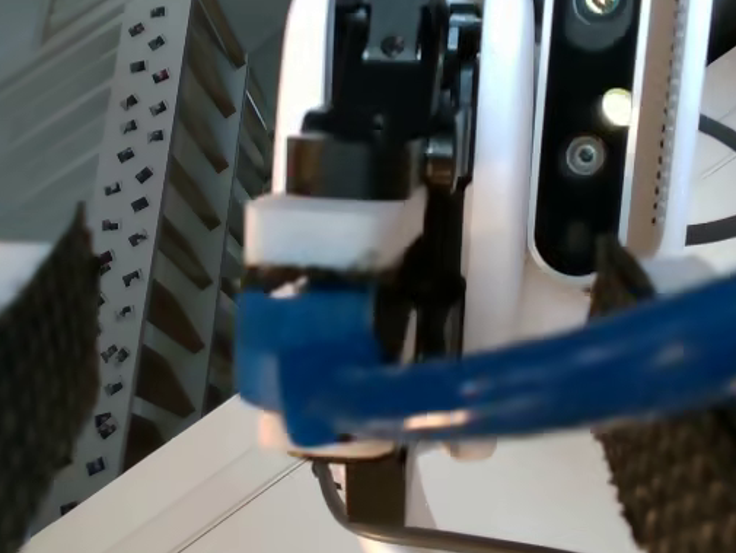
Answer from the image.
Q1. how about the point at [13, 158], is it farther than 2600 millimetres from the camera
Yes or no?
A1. yes

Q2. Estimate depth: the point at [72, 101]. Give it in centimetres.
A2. 354.8 centimetres

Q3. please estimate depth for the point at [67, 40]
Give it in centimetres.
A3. 362.0 centimetres

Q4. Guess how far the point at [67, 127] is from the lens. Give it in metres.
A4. 3.525 metres

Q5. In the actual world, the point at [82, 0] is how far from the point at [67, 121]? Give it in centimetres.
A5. 54.0 centimetres

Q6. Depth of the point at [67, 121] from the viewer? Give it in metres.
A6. 3.529 metres

